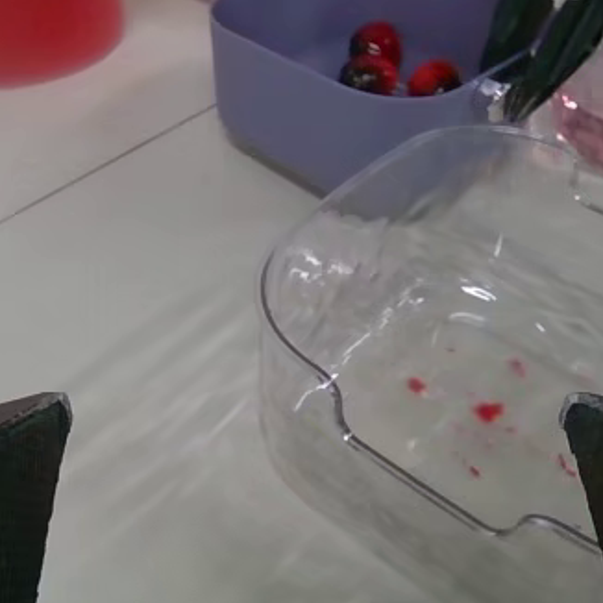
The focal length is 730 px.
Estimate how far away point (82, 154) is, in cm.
38.7
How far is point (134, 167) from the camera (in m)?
0.379
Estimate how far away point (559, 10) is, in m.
0.306
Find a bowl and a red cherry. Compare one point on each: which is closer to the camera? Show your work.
Bowl: pixel (455, 293), depth ≈ 31.4 cm
Red cherry: pixel (376, 39), depth ≈ 41.4 cm
Compare the depths: 31.4 < 41.4
Closer to the camera: bowl
